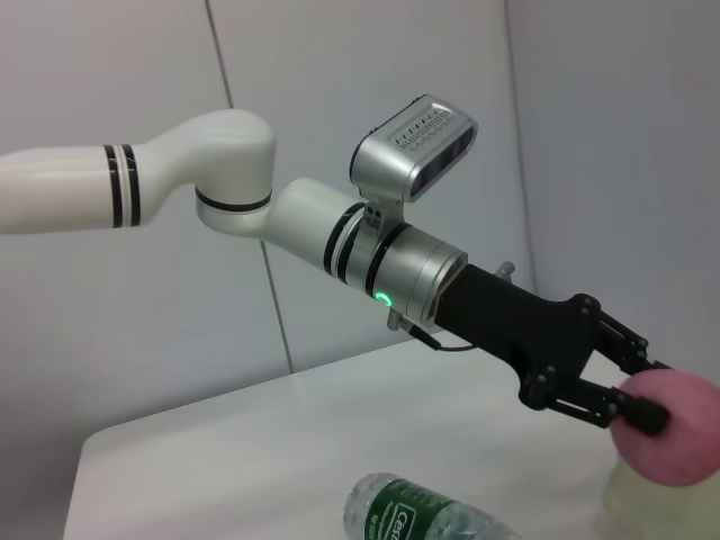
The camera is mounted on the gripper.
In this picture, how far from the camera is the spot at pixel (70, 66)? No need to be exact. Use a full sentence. The camera is separated from the spot at pixel (70, 66) by 0.72 m.
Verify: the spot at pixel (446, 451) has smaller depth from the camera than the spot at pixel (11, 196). No
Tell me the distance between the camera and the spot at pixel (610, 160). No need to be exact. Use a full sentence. Along the camera's viewing axis, the spot at pixel (610, 160) is 0.70 m out.
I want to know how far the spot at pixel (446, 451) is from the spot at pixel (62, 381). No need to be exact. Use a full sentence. The 3D distance between the spot at pixel (446, 451) and the spot at pixel (62, 381) comes to 0.46 m.
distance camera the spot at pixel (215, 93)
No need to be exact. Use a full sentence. In camera coordinates, the spot at pixel (215, 93) has a depth of 0.77 m.
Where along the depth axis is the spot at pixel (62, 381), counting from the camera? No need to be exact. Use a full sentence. The image puts the spot at pixel (62, 381) at a depth of 0.80 m.
